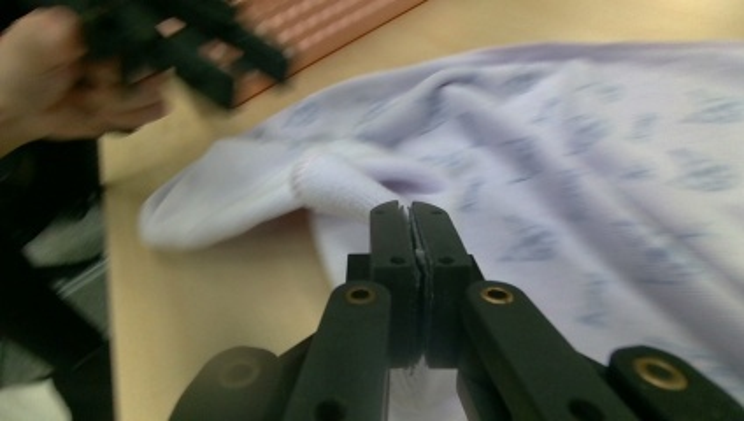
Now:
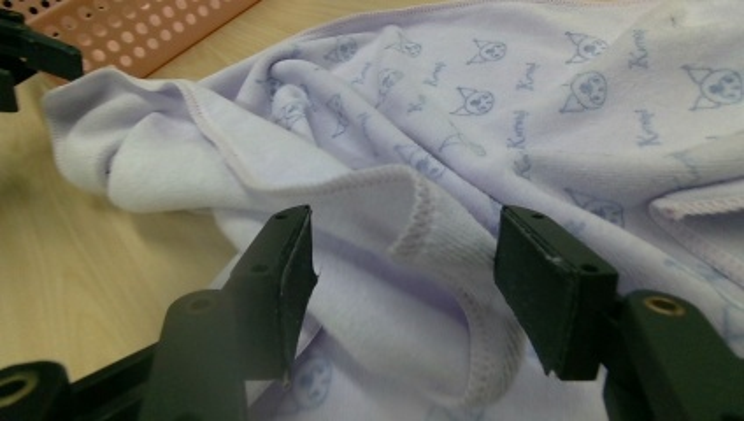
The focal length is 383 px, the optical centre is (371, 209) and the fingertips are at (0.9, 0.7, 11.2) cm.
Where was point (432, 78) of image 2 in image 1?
[637, 130]
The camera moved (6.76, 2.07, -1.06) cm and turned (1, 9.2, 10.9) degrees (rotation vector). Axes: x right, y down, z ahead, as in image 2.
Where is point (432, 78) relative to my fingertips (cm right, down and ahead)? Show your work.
In image 1: (637, 130)
Lens distortion: small
With the camera's turn undone = (637, 130) rotated by (-1, -9.2, -10.9) degrees = (537, 105)
Shift in x = 537 - 432 = 105 px
Pixels from centre = 537 - 371 = 166 px
Depth = (focal length * move right - pixels from centre * move ahead) / shift = (383 * 6.76 - 166 * (-1.06)) / 105 = (2589.08 - (-175.96)) / 105 = 2765.04 / 105 = 26.3 cm
Right of the camera = (x - centre x) * depth / focal length = (432 - 371) * 26.3 / 383 = 4.2 cm
Down from the camera = (y - centre y) * depth / focal length = (78 - 209) * 26.3 / 383 = -9.0 cm
From the fingertips = (right, down, depth) - fingertips = (4.2, -9.0, 26.3) - (0.9, 0.7, 11.2) = (3.3, -9.7, 15.1) cm
Would the fingertips close on that exact spot? no
